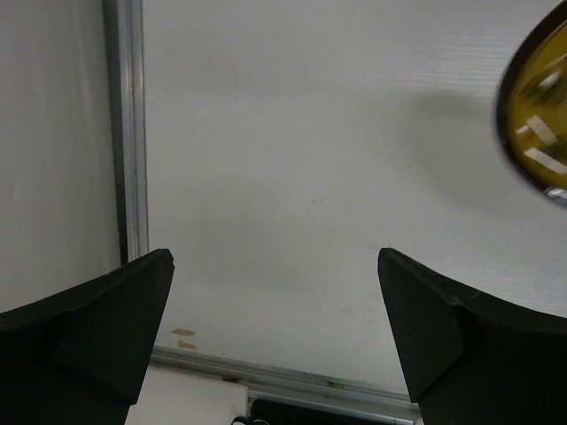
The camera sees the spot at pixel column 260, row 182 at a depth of 381 mm.
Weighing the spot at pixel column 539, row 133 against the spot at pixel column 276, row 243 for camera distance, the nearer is the spot at pixel column 539, row 133.
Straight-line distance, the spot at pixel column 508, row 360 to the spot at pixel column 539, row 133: 185 mm.
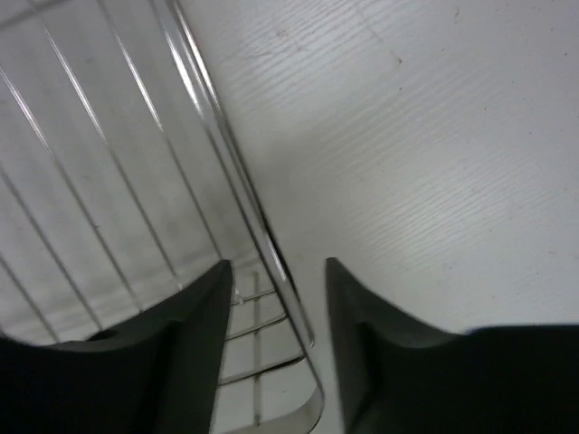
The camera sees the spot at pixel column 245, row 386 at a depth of 263 mm.
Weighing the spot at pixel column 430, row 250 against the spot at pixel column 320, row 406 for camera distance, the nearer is the spot at pixel column 430, row 250.
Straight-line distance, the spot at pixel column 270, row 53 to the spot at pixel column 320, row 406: 246 mm.
